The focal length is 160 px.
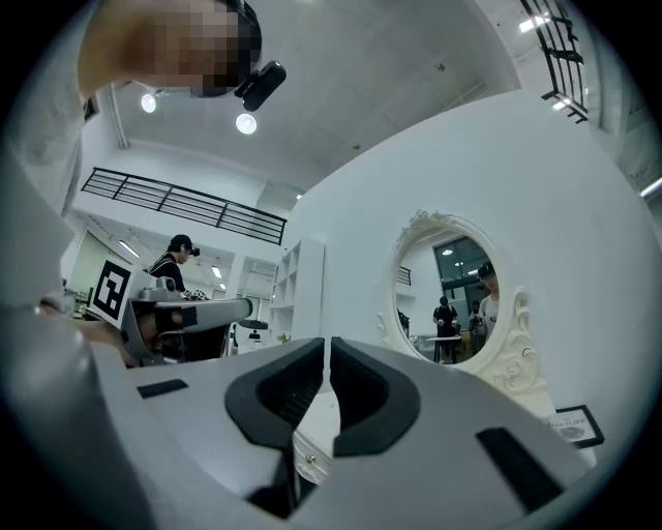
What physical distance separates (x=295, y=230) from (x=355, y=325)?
6.898ft

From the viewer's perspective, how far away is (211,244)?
264.9 cm

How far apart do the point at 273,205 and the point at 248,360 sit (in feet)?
14.45

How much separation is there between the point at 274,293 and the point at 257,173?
3375 mm

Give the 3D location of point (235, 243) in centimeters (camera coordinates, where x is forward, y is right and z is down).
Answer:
(291.3, -199.3, -37.7)

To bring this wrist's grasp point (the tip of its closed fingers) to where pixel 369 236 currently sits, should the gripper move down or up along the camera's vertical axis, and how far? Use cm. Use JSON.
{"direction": "up", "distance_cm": 21.7}

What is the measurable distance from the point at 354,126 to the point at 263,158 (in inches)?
88.00

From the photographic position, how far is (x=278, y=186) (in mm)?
3846

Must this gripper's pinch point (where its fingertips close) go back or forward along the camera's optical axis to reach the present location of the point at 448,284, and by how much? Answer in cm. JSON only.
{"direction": "forward", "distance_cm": 44.5}

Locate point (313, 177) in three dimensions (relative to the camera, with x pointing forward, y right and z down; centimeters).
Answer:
(377.0, -47.9, -219.7)

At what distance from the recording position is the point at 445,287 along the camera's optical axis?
561 mm

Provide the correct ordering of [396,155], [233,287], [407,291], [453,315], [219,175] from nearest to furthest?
1. [453,315]
2. [407,291]
3. [396,155]
4. [233,287]
5. [219,175]

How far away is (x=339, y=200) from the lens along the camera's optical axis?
4.839 feet

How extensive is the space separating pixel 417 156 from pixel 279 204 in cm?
388.5

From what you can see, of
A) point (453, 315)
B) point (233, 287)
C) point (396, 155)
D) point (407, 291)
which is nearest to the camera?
point (453, 315)

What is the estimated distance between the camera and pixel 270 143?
2951 millimetres

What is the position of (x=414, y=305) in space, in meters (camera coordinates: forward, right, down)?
(0.655, 0.373, 0.200)

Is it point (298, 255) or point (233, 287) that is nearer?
point (298, 255)

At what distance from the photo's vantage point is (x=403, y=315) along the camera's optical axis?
2.232 feet

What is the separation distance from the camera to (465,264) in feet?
1.64

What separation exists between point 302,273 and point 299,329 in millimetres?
457

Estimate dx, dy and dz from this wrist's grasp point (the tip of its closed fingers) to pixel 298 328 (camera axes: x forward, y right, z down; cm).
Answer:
(105.9, -26.0, 47.0)

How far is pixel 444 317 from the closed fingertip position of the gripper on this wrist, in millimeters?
643

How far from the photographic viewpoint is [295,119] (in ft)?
8.32

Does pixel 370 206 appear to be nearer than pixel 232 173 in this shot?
Yes

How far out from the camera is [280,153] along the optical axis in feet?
10.49

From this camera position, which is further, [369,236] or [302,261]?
[302,261]
